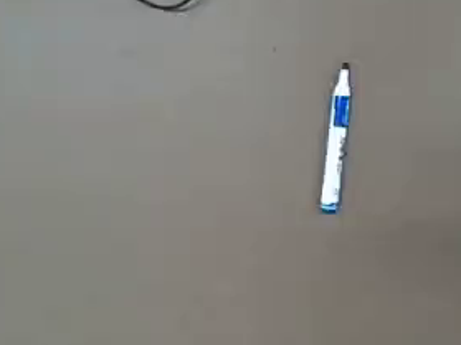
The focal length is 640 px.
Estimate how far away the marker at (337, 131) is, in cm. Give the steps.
Physical size: about 13.6 cm
Endpoints: (328, 212), (345, 63)
Size in the image = sqrt((345 - 328)^2 + (212 - 63)^2) = 150 px
Depth = focal length * physical size / size in the image = 640 * 13.6 / 150 = 58.0 cm
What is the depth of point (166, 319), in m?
0.613
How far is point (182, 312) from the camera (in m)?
0.612
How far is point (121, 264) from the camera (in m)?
0.610
